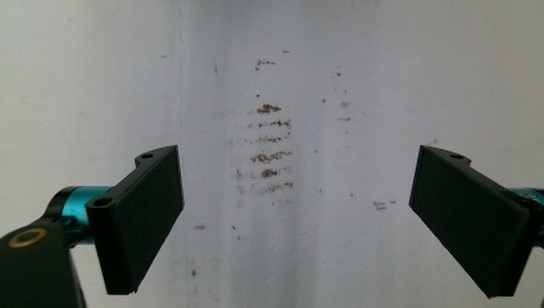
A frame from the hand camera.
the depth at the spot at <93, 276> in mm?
194 millimetres

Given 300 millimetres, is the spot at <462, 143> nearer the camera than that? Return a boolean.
True

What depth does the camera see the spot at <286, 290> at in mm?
193 millimetres

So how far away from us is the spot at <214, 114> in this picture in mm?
199 millimetres

